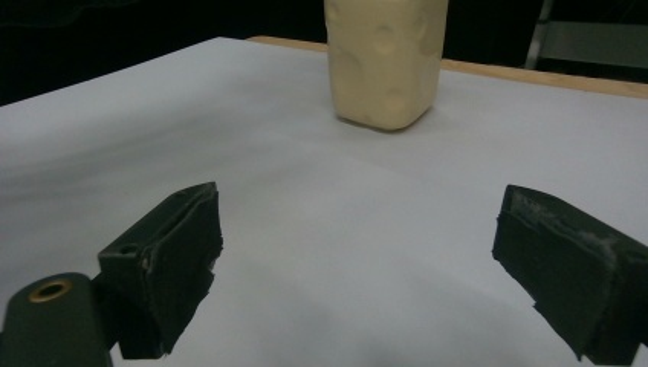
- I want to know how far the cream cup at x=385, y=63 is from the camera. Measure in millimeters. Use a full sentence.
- Judging by eye, the cream cup at x=385, y=63 is 257 millimeters from the camera.
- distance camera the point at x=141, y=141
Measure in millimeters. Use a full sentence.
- The point at x=141, y=141 sits 329 millimeters from the camera.
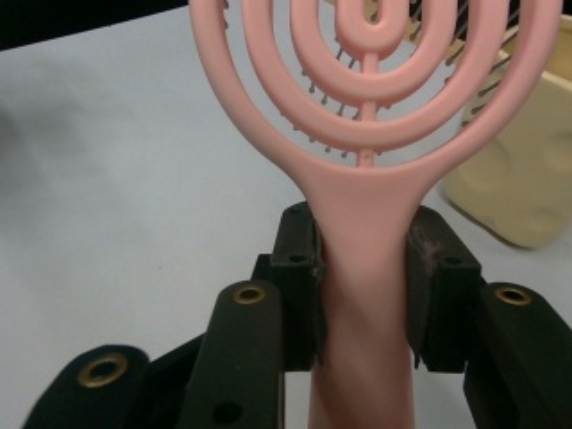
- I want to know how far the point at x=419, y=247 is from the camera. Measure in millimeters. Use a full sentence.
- Judging by eye, the point at x=419, y=247 is 80 millimeters from the camera.
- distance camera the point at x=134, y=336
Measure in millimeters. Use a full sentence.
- The point at x=134, y=336 sits 215 millimeters from the camera.
